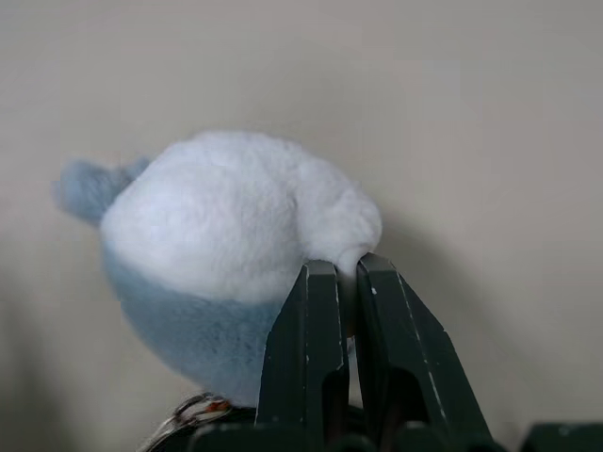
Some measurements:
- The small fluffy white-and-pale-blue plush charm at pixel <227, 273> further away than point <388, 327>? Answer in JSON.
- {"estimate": true}
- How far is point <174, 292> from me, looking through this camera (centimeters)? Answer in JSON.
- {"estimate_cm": 9.3}
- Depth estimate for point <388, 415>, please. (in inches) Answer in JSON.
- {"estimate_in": 2.6}
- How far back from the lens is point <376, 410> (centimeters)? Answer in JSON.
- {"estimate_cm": 6.8}
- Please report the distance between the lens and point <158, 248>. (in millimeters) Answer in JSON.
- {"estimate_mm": 94}
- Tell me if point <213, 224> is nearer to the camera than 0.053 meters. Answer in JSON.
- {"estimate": false}
